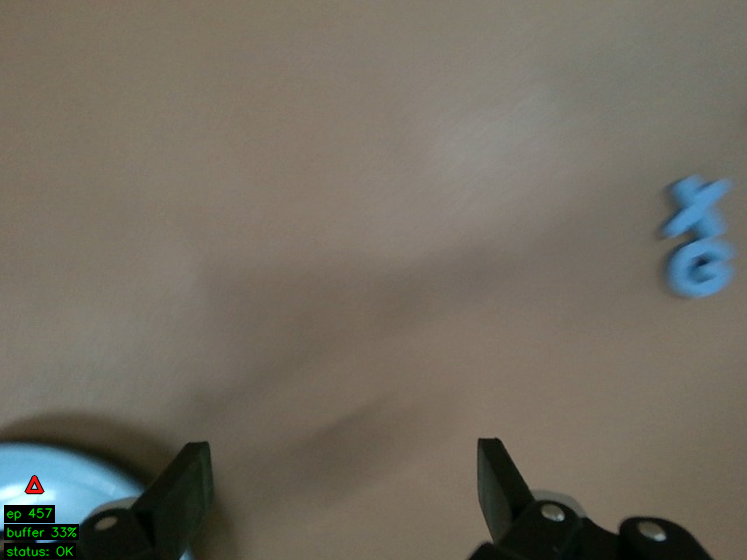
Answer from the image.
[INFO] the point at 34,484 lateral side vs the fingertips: left
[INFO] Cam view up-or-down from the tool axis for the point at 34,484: down
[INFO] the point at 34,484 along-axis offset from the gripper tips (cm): 8.5
